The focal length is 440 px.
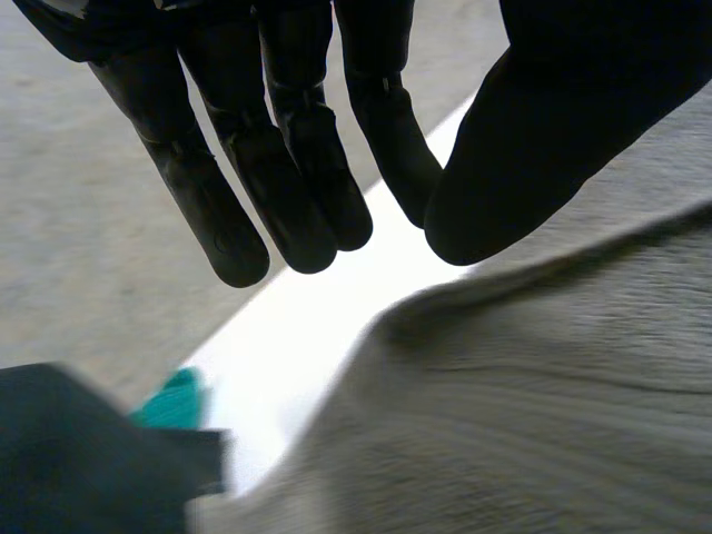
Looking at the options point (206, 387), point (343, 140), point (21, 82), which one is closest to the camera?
point (206, 387)

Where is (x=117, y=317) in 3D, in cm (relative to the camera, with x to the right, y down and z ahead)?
(-26.1, 5.1, 47.3)

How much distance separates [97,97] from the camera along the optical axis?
461mm

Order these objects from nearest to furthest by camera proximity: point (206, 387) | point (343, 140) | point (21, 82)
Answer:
point (206, 387)
point (21, 82)
point (343, 140)

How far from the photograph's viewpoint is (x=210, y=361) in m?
0.411

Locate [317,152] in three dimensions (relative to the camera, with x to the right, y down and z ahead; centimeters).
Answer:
(-1.2, -3.7, 13.7)

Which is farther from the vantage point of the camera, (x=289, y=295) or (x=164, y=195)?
(x=164, y=195)

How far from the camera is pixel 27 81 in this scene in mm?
434

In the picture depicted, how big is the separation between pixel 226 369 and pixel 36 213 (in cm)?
27.4

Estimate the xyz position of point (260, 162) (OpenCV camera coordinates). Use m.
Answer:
(-0.028, -0.031, 0.127)

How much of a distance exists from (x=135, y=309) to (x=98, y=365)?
6.9 cm

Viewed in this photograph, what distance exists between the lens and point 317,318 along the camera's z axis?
0.305 meters

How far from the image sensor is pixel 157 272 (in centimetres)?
49.1

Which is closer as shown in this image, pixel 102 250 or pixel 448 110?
pixel 102 250

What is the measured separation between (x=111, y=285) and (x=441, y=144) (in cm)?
40.2

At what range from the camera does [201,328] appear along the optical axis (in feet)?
1.679

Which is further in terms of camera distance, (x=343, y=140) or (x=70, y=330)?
(x=343, y=140)

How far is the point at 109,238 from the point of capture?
18.46 inches

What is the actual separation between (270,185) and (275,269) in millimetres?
434

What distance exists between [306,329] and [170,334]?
10.44 inches

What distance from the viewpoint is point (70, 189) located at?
0.452 meters

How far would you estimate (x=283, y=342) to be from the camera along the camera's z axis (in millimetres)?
314

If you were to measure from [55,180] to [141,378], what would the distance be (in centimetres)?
22.8
